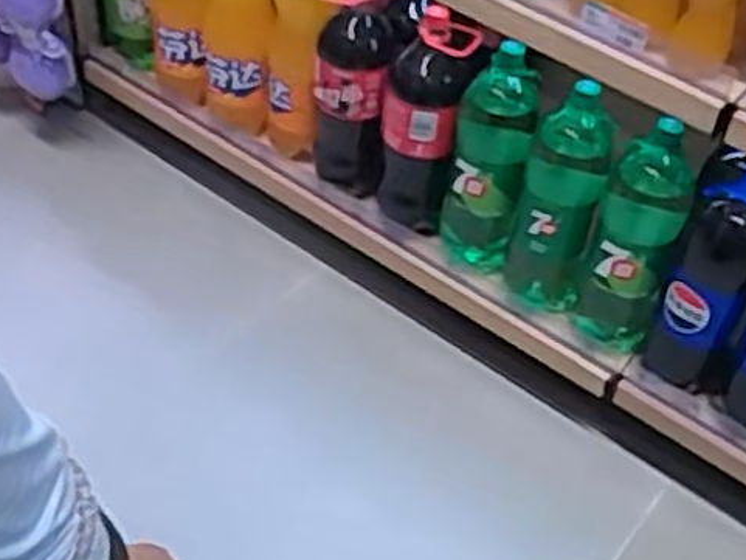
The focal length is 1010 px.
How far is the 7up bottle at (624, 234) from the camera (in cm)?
124.5
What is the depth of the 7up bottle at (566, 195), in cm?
128.2
